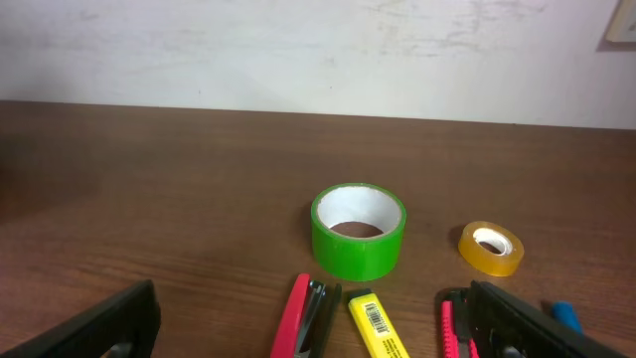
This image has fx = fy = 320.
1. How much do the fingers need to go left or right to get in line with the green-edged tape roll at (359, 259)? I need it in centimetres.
right: 3.7
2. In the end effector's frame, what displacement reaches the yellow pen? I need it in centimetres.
right: 4.9; down: 13.3; forward: 9.0
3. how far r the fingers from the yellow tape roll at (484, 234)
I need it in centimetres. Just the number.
28.7
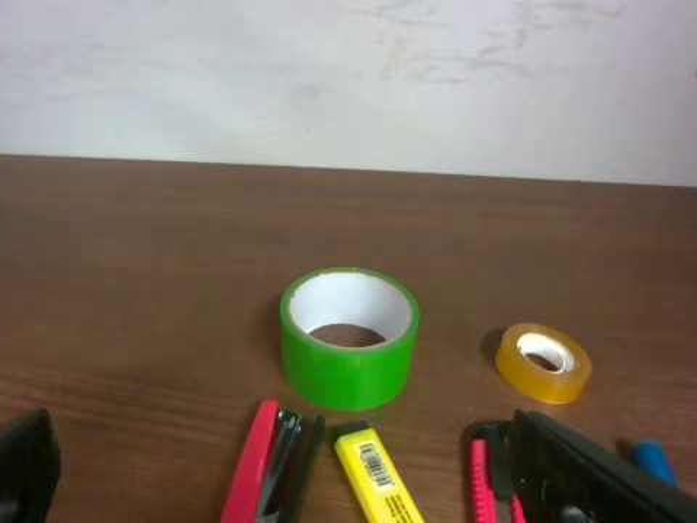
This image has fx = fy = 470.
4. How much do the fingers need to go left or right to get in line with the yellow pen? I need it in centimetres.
right: 4.9
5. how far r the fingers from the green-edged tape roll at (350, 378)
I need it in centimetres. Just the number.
19.2
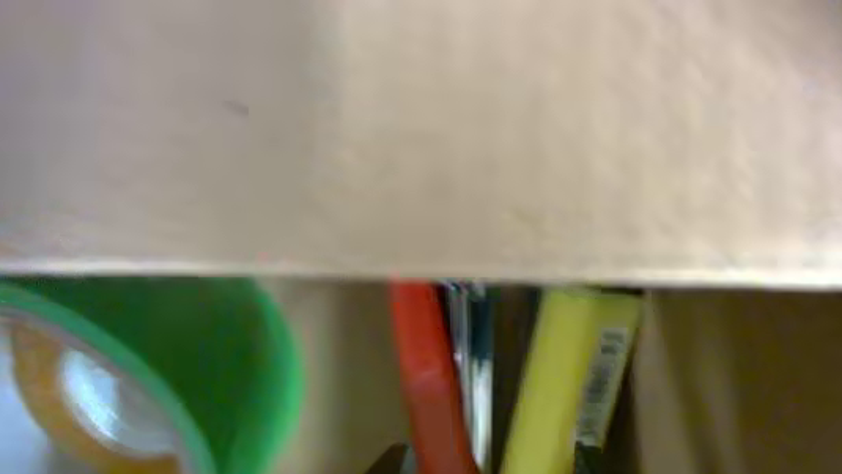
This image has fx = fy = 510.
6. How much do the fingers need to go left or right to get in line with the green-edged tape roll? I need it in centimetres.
left: 6.8
